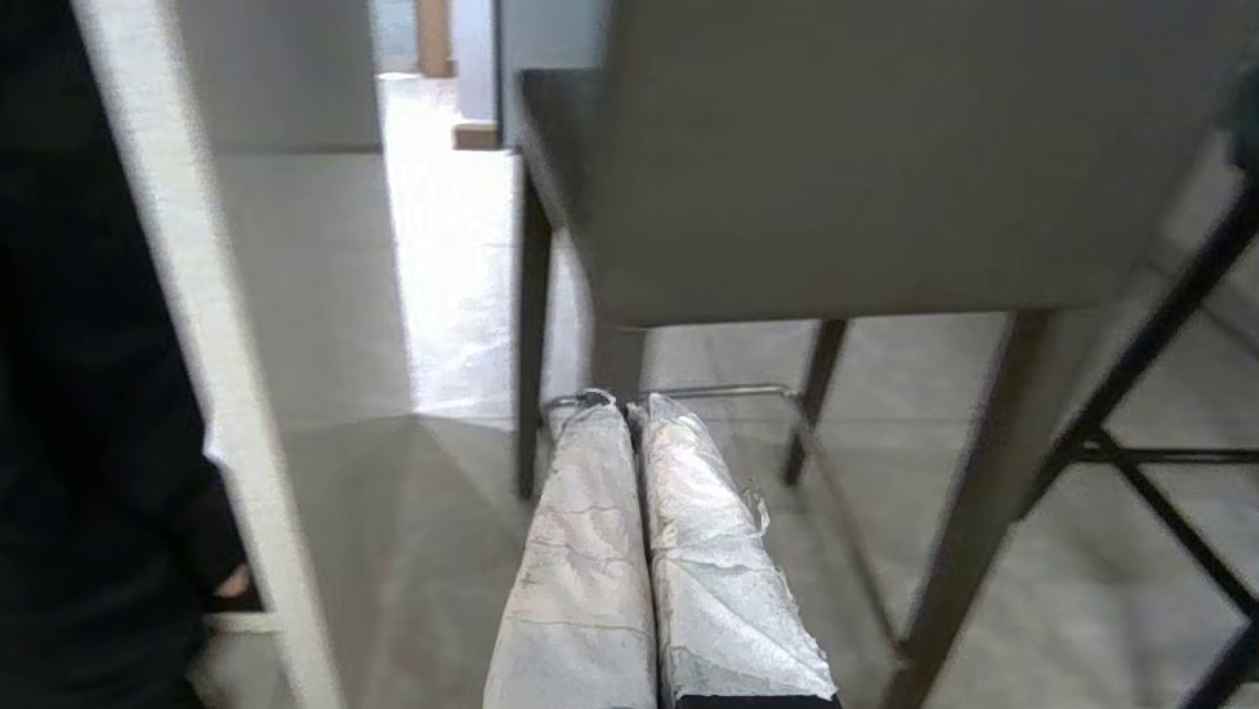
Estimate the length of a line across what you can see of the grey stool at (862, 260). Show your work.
Physical size ≈ 51.4 cm
Endpoints: (516, 90), (1078, 367)
Size in the image = √((1078 − 516)² + (367 − 90)²) = 627 px
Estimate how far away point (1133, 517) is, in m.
1.19
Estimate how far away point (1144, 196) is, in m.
0.51
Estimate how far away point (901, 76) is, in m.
0.45
